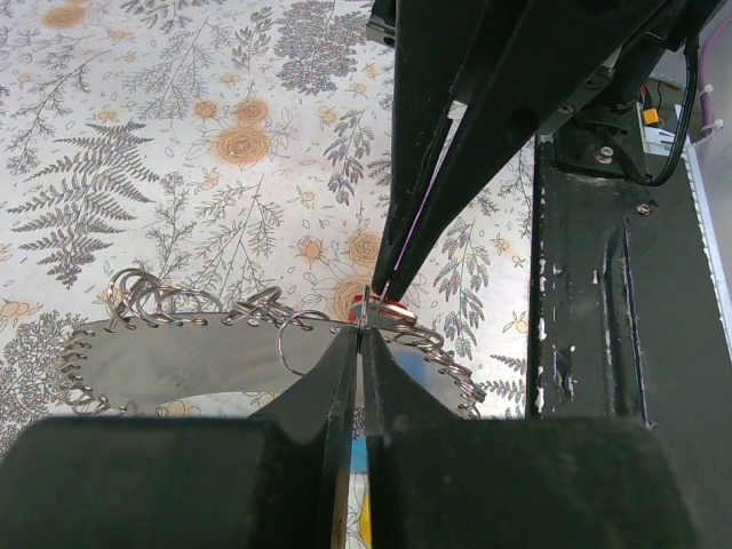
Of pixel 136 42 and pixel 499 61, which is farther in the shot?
pixel 136 42

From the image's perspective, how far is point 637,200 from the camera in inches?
13.31

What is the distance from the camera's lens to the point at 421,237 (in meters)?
0.141

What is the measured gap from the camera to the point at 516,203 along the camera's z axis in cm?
33.7

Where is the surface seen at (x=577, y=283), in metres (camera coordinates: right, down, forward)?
(0.142, 0.002, 0.301)

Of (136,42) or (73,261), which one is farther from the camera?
(136,42)

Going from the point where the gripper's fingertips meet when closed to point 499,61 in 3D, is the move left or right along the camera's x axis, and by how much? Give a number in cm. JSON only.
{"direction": "right", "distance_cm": 3.3}

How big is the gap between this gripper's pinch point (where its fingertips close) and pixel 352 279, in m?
0.149

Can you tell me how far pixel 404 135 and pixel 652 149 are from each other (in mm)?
346

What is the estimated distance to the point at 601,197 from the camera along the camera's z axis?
1.115 ft

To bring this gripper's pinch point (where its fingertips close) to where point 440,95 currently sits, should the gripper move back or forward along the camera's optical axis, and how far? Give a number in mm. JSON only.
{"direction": "back", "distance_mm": 38}

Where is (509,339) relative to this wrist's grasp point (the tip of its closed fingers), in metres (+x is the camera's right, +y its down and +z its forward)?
(0.092, 0.018, 0.131)

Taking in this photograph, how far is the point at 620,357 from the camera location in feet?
0.899

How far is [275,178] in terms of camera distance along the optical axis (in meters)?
0.340

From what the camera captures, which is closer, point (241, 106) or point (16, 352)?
point (16, 352)

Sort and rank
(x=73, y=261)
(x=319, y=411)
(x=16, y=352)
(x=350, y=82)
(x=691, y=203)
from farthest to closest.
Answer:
(x=350, y=82)
(x=691, y=203)
(x=73, y=261)
(x=16, y=352)
(x=319, y=411)

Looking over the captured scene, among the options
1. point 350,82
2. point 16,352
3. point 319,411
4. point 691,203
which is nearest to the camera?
point 319,411

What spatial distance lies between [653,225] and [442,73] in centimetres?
29.2

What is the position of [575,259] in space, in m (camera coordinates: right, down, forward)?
(0.146, -0.015, 0.311)

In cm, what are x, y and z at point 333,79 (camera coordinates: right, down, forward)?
(-3.2, -18.3, 40.3)

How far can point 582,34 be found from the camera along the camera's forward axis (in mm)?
88

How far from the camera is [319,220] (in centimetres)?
32.1

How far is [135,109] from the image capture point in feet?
1.226

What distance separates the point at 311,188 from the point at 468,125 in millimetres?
235

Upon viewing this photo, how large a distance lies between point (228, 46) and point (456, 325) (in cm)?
34.7

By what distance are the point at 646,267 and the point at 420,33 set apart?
279 millimetres
